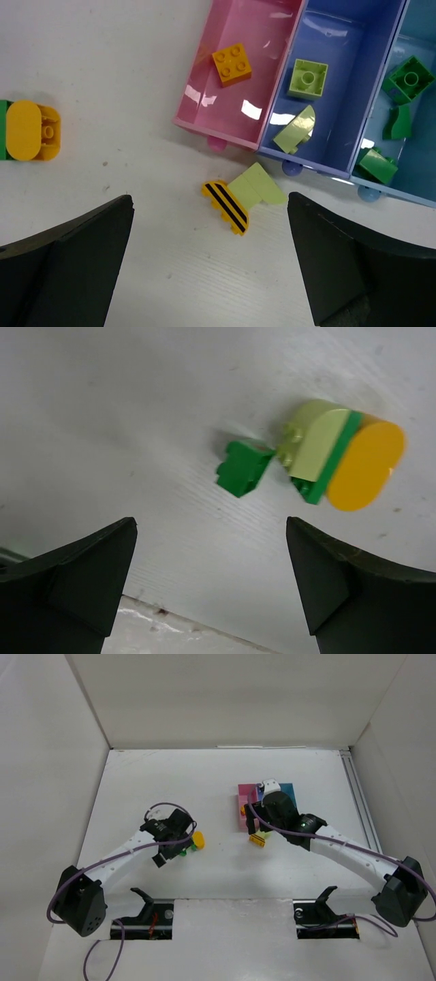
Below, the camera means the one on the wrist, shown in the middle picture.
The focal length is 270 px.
remaining stroke from the fingertips to the small dark green brick at (x=243, y=467):
0.03m.
end effector lateral offset to the small dark green brick at (x=243, y=467):
Right: 0.02m.
